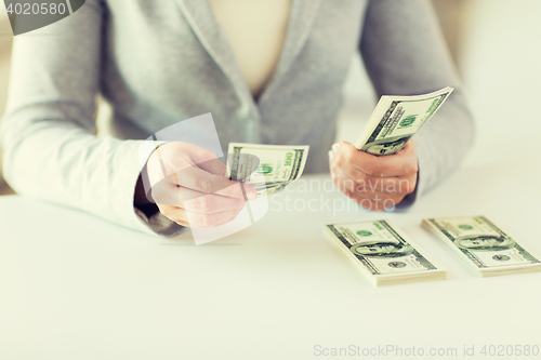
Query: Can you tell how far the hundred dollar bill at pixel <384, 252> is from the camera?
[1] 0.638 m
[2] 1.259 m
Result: [1] 0.638 m
